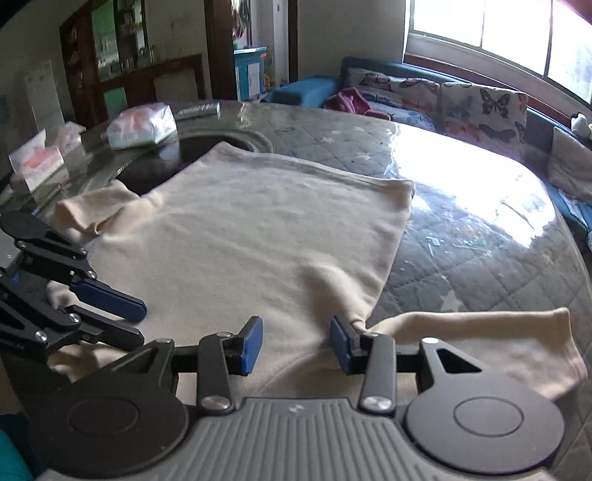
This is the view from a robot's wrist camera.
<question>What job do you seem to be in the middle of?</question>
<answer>It looks like I'm spreading out or folding a long-sleeved garment on a table.</answer>
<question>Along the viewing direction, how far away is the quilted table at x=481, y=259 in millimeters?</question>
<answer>Approximately 235 mm.</answer>
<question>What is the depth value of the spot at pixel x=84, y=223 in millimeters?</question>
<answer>Approximately 262 mm.</answer>
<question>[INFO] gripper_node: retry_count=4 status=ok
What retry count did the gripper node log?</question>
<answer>4 retries</answer>
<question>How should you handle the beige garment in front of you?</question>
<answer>Pinch the fabric gently by an edge or corner and move it slowly so that it doesn't bunch up.</answer>
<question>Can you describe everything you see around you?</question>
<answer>A beige long-sleeved garment lies on a shiny grey quilted table surface, with black and blue gripper fingers close to it. Packs that look like tissues or wipes sit near a dark round panel on the left. Behind the table are a blue sofa with patterned cushions, a bright window and a doorway.</answer>
